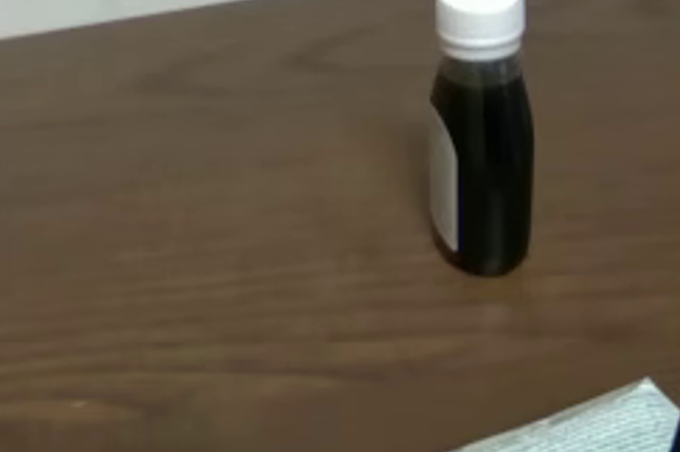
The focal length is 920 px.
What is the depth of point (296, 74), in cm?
51.9
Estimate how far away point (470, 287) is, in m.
0.35
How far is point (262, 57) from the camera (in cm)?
54.2
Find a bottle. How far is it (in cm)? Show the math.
Position in the image: (481, 138)
Edges: (431, 124), (529, 124)
Size in pixels = 529 − 431 = 98 px
Actual size ≈ 3.5 cm
Distance from the camera = focal length × actual size ÷ size in pixels = 920 × 3.5 ÷ 98 = 32.9 cm
